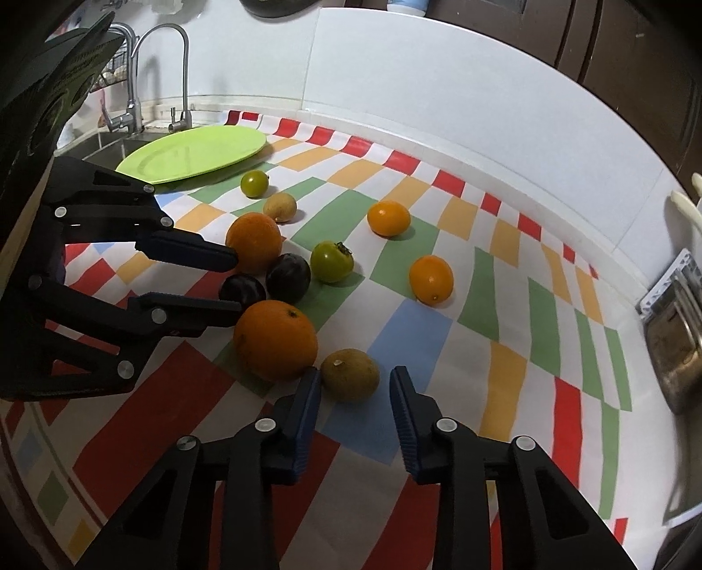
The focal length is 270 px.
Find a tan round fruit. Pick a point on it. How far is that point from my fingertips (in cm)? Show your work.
Where the fingertips would meet: at (357, 376), depth: about 12.9 cm
Tan round fruit: at (349, 372), depth: about 11.6 cm
Ahead = object depth - fingertip depth = 11.6 - 12.9 = -1.3 cm
Right of the fingertips: about -0.3 cm
Down from the fingertips: about -0.5 cm
Distance = sqrt(ahead^2 + right^2 + down^2) = sqrt((-1.3)^2 + (-0.3)^2 + (-0.5)^2) = 1.4 cm
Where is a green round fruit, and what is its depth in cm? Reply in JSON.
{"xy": [254, 183], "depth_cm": 22.4}
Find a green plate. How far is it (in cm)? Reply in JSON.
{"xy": [181, 155], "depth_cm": 28.1}
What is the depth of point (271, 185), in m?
0.26
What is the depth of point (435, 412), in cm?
8.3
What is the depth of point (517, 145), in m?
0.28
